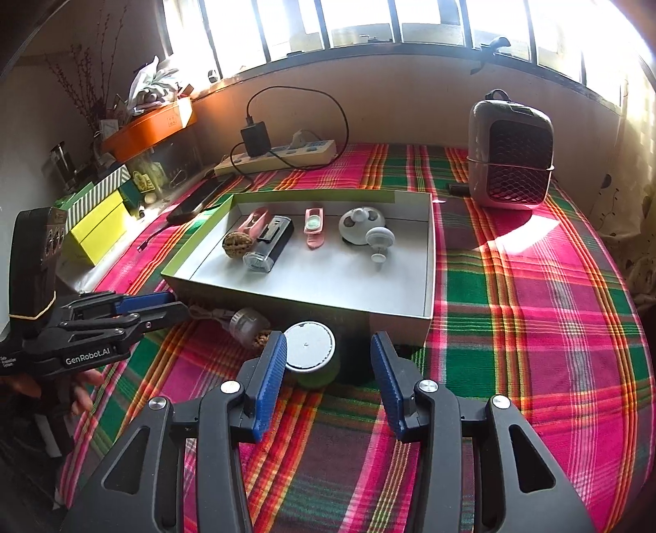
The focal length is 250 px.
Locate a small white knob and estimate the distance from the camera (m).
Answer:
(380, 242), 0.215 m

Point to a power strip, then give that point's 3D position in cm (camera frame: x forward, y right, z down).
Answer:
(283, 153), at (42.8, -8.0, -22.5)

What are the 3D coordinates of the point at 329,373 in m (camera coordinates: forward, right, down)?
(0.146, 0.002, 0.060)

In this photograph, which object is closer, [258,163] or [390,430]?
[390,430]

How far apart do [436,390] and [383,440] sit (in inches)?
3.01

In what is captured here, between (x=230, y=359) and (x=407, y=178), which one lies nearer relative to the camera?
(x=230, y=359)

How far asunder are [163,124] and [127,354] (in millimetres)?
537

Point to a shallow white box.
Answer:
(429,262)

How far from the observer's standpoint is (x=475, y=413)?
0.208 ft

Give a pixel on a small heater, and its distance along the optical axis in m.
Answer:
(509, 160), 0.198 m

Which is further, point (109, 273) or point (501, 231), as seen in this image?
point (109, 273)

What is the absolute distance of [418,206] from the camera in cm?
23.6

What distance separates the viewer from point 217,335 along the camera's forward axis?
19.4 centimetres

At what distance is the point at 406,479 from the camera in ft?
0.332

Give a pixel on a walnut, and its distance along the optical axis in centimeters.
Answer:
(233,244), 24.3 centimeters

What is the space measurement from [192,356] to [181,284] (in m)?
0.069

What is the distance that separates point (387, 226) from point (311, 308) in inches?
5.41

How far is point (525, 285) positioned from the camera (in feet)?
0.563

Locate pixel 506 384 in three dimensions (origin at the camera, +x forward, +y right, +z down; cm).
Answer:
(12.4, 11.9, 7.2)

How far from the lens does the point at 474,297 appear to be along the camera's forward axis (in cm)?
17.7

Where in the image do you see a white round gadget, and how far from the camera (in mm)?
(358,223), 234 mm

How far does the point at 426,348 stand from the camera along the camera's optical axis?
157 mm

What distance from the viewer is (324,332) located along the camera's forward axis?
145 mm
